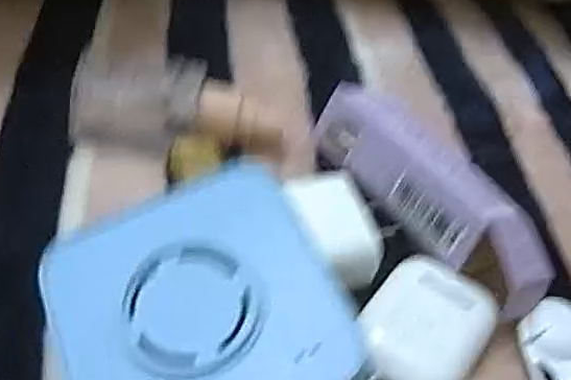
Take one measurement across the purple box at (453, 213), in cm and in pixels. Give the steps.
Physical size ≈ 11.4 cm
Opposite edges: (331, 100), (541, 294)
Size in pixels = √((541 − 331)² + (294 − 100)²) = 286 px
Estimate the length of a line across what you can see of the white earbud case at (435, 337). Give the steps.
Physical size ≈ 4.4 cm
Opposite edges: (369, 299), (477, 361)
Size in pixels = √((477 − 369)² + (361 − 299)²) = 125 px
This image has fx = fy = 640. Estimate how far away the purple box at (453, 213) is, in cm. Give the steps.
Distance = focal length × physical size ÷ size in pixels = 640 × 11.4 ÷ 286 = 25.5 cm
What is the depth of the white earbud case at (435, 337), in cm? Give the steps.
Distance = focal length × physical size ÷ size in pixels = 640 × 4.4 ÷ 125 = 22.5 cm
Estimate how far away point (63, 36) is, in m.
0.31
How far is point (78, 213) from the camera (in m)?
0.23
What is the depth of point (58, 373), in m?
0.19
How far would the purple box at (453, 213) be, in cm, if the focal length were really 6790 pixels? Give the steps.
Distance = focal length × physical size ÷ size in pixels = 6790 × 11.4 ÷ 286 = 270.7 cm
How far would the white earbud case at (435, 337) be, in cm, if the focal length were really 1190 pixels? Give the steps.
Distance = focal length × physical size ÷ size in pixels = 1190 × 4.4 ÷ 125 = 41.9 cm
